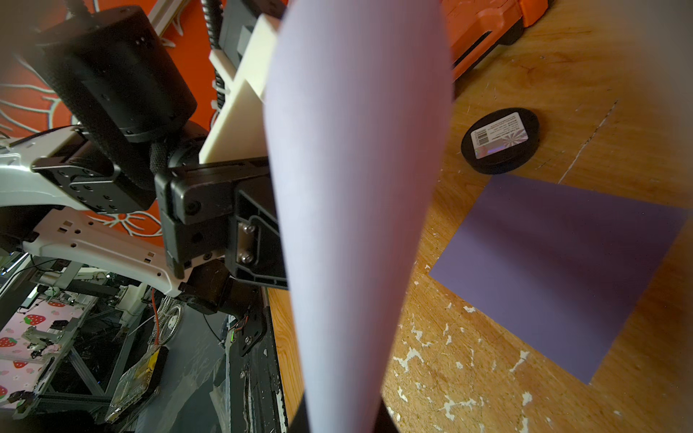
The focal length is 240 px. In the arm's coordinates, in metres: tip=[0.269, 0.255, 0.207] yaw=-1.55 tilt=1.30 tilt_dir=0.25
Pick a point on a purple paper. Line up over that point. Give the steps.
Purple paper: pixel (552, 257)
Spot straight below the gripper: (486, 408)
Error right in the picture ≈ 0.097 m
Error up in the picture ≈ 0.098 m
Picture right, in the arm's axes = (cos(yaw), sin(yaw)) = (cos(-1.55), sin(-1.55)) = (0.021, -1.000)
Picture up, in the arm's axes = (-sin(yaw), cos(yaw)) = (1.000, 0.021)
Move = error right × picture right + error up × picture up = 0.097 × (0.021, -1.000) + 0.098 × (1.000, 0.021) = (0.100, -0.095) m
New position = tip + move = (0.269, 0.255) + (0.100, -0.095) = (0.369, 0.160) m
Distance to move = √(0.100² + (-0.095)²) = 0.138 m
Lined up before moving (within 0.02 m)? 0.138 ≥ 0.02, so no
